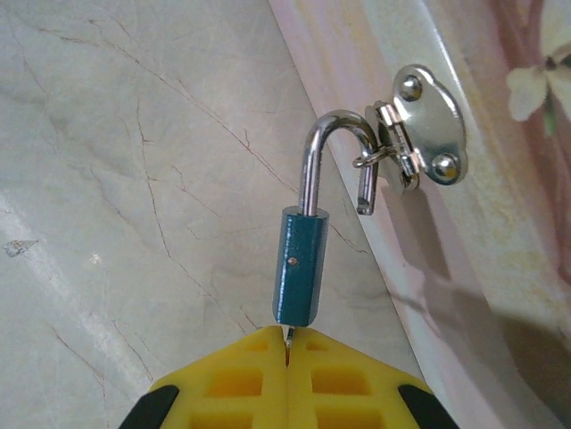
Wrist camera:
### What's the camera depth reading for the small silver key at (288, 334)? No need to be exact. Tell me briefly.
9 centimeters, roughly.

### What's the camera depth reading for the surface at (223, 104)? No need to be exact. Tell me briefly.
14 centimeters, roughly.

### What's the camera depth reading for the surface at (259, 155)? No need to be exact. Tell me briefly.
14 centimeters, roughly.

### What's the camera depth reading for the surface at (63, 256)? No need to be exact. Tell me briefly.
13 centimeters, roughly.

